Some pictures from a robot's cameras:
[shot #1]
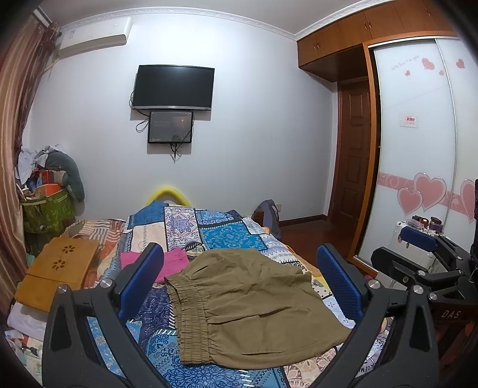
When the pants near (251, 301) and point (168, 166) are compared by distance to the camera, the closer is the pants near (251, 301).
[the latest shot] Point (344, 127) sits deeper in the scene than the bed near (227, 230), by 117 centimetres.
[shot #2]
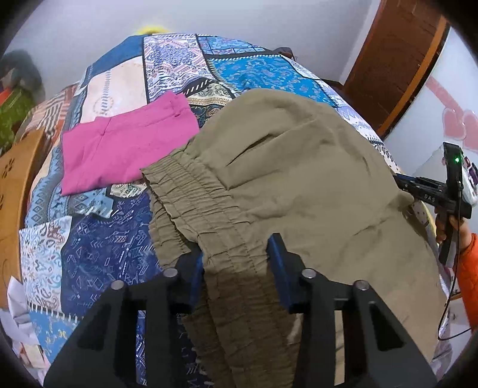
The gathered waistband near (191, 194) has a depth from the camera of 14 centimetres.
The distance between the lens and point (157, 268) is 13 centimetres.
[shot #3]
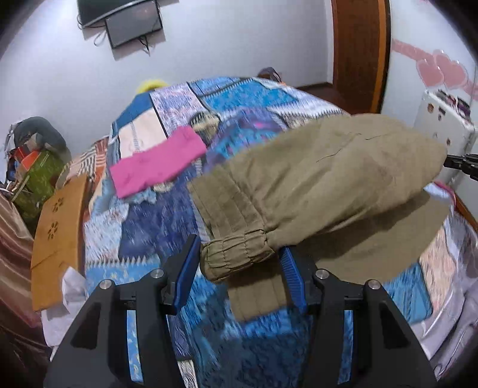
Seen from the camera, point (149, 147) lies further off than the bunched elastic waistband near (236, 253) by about 39 centimetres.
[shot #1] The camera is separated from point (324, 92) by 203 centimetres.
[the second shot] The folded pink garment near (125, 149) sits 24 centimetres from the camera.
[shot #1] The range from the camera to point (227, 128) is 169 centimetres.
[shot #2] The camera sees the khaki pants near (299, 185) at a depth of 15 centimetres.
